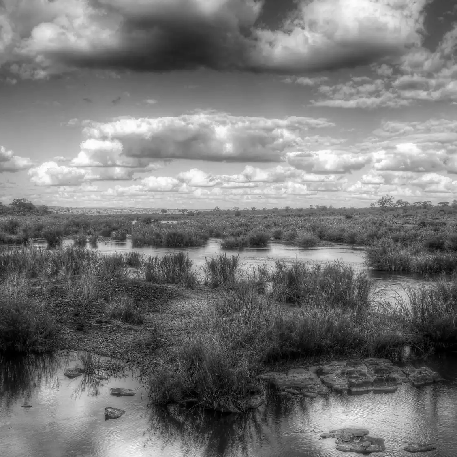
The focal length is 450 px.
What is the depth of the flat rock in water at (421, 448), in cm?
477.7
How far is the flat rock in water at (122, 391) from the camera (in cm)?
607.4
